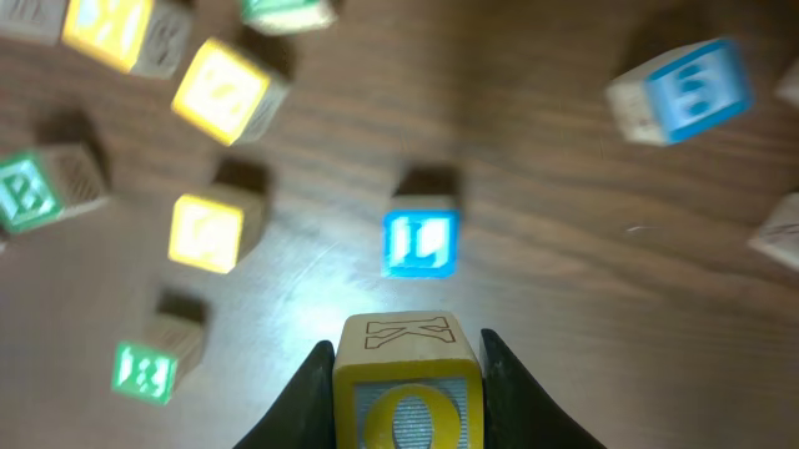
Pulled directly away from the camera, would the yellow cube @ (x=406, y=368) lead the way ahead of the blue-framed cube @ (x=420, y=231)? no
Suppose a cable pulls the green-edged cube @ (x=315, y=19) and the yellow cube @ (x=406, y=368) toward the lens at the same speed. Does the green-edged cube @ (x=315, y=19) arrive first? no
